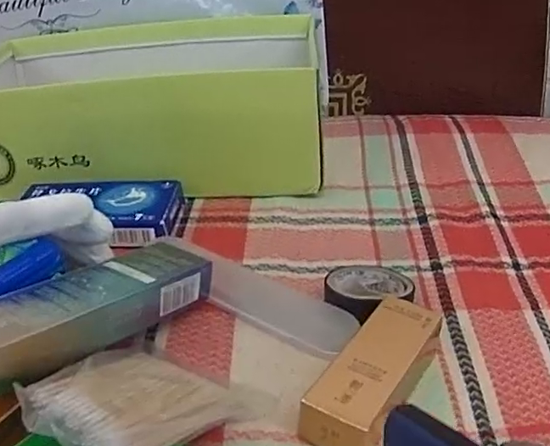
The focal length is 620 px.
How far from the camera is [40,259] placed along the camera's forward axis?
278mm

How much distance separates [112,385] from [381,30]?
1.328 ft

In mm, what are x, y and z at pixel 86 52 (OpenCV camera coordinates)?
(-163, -153, 529)

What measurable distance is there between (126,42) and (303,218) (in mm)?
243

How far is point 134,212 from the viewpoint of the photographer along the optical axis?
0.378 metres

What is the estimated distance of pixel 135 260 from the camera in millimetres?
308

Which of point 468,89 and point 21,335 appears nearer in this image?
point 21,335

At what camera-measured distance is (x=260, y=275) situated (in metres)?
0.335

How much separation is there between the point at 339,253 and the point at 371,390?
0.137 meters

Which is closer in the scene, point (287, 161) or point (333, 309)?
point (333, 309)

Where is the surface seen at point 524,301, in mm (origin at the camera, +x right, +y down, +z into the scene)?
(138, 41, 326)

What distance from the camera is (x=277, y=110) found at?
1.279ft

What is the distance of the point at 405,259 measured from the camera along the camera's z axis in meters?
0.365

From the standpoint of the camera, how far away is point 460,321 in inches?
12.31

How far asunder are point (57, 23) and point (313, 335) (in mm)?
385

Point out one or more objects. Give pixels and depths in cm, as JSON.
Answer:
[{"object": "long VIVX carton", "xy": [58, 320], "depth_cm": 24.5}, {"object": "black tape roll", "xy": [368, 287], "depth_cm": 31.3}, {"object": "open lime-green box", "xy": [145, 129], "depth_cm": 40.1}, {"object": "gold box", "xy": [372, 381], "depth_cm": 25.0}]

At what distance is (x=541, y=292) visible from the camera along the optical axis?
332mm

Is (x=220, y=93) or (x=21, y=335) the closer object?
(x=21, y=335)
